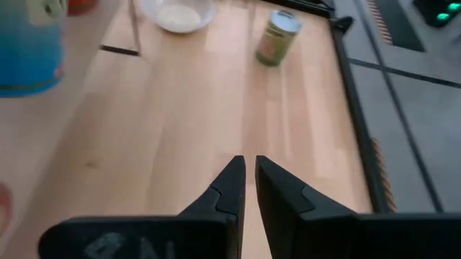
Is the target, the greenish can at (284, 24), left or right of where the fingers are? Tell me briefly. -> Right, as far as I can tell.
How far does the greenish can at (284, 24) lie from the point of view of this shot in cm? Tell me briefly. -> Roughly 45.8 cm from the viewpoint.
